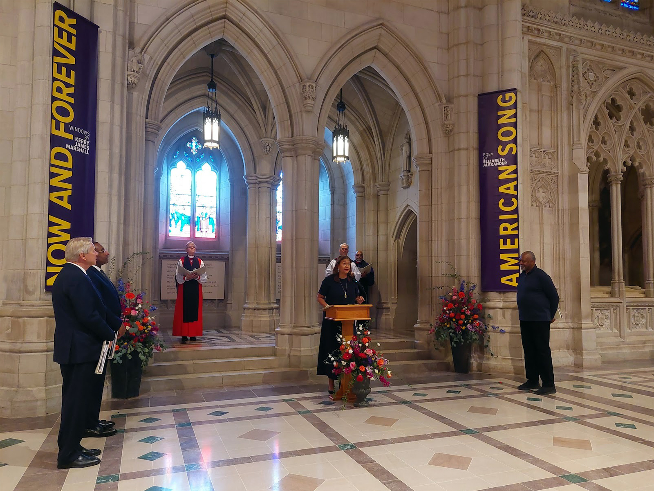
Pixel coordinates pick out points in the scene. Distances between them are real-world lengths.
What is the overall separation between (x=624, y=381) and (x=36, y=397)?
7124 mm

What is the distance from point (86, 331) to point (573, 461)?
145 inches

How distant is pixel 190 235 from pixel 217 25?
5.87 m

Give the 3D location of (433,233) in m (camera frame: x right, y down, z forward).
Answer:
(1.72, -0.20, 8.16)

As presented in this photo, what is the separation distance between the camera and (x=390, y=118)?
11227 mm

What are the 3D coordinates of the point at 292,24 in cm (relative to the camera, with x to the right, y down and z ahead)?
(-50, -324, 738)

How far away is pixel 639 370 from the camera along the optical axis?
764cm

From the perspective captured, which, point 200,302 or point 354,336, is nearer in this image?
point 354,336

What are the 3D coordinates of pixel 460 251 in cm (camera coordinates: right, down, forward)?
(207, 9, 783)

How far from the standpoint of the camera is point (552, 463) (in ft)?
12.1

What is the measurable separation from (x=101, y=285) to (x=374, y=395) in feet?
10.9

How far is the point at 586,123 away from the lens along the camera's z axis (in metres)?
8.64

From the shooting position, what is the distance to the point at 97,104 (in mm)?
5766

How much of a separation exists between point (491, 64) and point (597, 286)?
5029 mm

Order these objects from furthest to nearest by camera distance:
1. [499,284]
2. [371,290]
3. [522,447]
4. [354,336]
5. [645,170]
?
[371,290]
[645,170]
[499,284]
[354,336]
[522,447]

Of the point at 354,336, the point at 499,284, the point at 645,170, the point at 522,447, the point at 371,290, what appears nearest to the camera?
the point at 522,447

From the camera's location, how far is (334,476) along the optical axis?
3402 millimetres

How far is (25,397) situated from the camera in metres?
4.90

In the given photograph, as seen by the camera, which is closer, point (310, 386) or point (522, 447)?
point (522, 447)

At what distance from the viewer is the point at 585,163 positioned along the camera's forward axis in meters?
8.59

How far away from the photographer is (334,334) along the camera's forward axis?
18.4 ft

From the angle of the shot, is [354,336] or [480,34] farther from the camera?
[480,34]

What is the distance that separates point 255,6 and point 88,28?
8.07 ft
